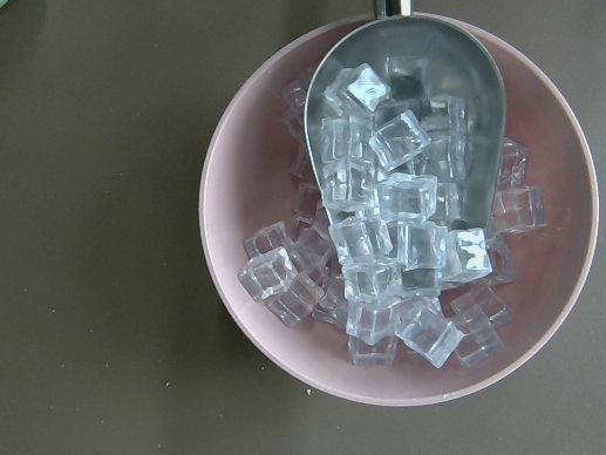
Operator: Give the pixel coordinates of a metal scoop. Answer "N/A" if you can't see it.
Robot: column 453, row 55
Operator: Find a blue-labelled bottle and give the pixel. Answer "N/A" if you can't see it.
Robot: N/A
